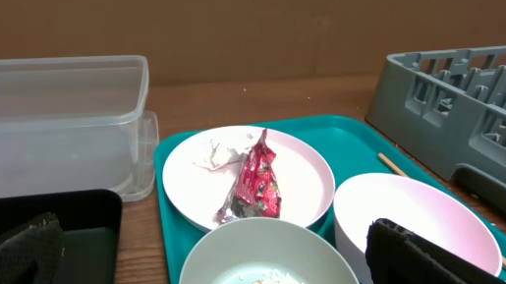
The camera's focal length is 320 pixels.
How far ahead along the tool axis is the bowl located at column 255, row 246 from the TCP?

12.0 centimeters ahead.

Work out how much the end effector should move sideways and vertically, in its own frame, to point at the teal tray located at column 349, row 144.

It's 18.5 centimeters to the right and 15.6 centimeters down in the gripper's frame.

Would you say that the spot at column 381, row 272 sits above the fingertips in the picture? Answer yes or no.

No.

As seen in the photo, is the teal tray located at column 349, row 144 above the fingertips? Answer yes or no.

Yes.

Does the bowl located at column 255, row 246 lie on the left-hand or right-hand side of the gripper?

Right for the bowl located at column 255, row 246.

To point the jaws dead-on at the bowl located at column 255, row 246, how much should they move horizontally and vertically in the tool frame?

Aligning the claw with the bowl located at column 255, row 246 in the gripper's frame takes 3.4 centimeters to the right and 14.0 centimeters down.

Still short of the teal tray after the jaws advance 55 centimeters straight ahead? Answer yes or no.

No.

